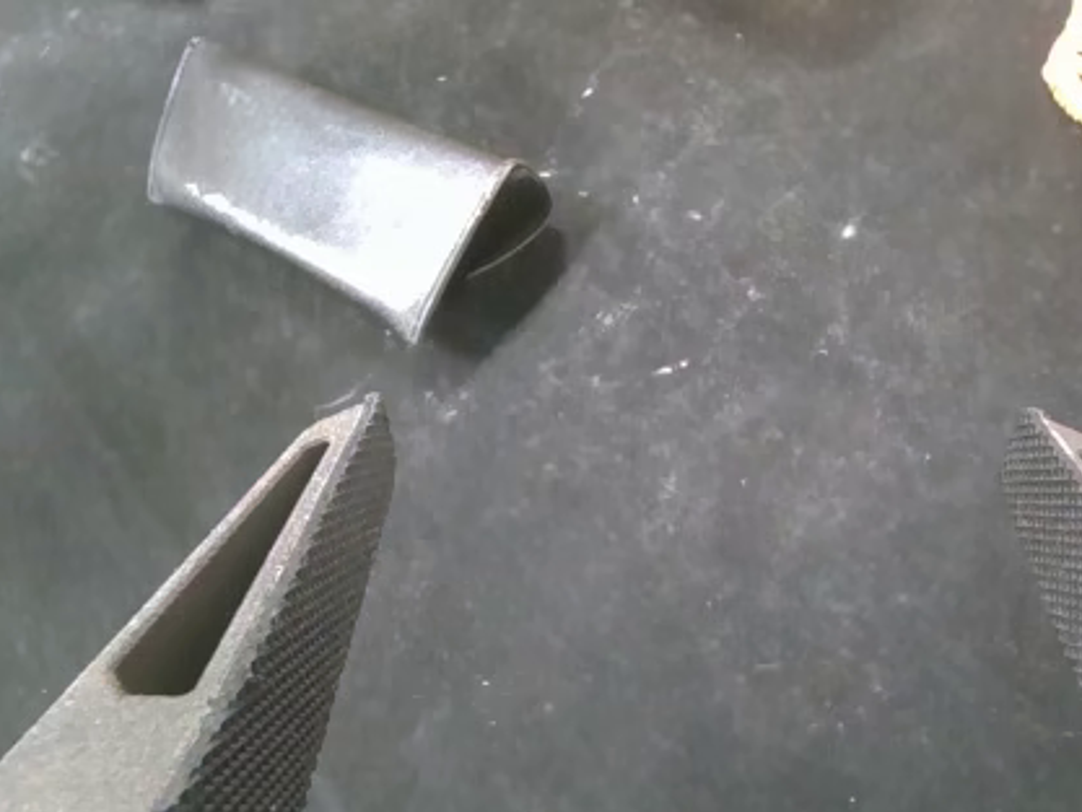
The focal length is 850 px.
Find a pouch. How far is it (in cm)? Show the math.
Pixel: (343, 190)
Edges: (313, 270), (374, 112)
Size in the image = sqrt((374 - 313)^2 + (270 - 112)^2) = 169 px
Actual size ≈ 6.1 cm
Distance from the camera = focal length * actual size / size in the image = 850 * 6.1 / 169 = 30.7 cm
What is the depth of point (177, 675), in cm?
9.5
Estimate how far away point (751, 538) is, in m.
0.248
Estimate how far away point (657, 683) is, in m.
0.241
